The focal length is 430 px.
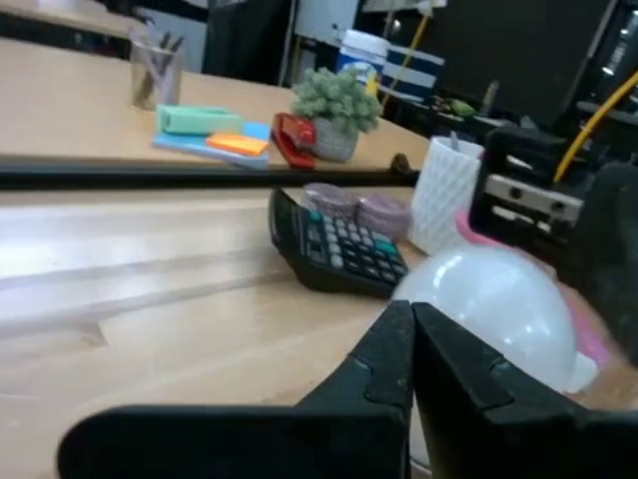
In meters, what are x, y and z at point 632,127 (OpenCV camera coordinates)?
(0.582, -0.210, 0.746)

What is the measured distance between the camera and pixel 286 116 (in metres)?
0.721

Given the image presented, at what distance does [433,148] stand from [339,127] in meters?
0.239

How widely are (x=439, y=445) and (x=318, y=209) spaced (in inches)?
15.49

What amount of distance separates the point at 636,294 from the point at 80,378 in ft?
0.857

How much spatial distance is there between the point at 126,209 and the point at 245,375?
23.9 centimetres

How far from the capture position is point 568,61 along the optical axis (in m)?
2.782

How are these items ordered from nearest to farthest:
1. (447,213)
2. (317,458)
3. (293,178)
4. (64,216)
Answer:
(317,458) < (64,216) < (447,213) < (293,178)

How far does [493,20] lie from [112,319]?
318.6 cm

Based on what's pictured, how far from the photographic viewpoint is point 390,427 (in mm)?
34

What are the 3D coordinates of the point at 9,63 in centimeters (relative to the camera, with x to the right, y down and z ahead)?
(-55.6, -31.9, 83.0)

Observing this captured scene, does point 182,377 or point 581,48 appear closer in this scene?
point 182,377

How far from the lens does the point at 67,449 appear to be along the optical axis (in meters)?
0.038

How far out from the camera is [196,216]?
447mm

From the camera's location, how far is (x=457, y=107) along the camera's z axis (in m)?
2.259

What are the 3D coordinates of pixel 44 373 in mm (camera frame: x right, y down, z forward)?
(-145, 71, 240)

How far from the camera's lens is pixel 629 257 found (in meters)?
0.135

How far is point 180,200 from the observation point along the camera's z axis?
0.473 m

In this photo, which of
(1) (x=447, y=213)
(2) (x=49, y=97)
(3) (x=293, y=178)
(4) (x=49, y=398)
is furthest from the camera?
(2) (x=49, y=97)

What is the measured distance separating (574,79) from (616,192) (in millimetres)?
3328

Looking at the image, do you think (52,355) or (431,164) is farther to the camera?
(431,164)

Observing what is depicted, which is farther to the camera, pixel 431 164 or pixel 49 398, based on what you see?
pixel 431 164

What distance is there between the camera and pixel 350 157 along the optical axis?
74.1cm
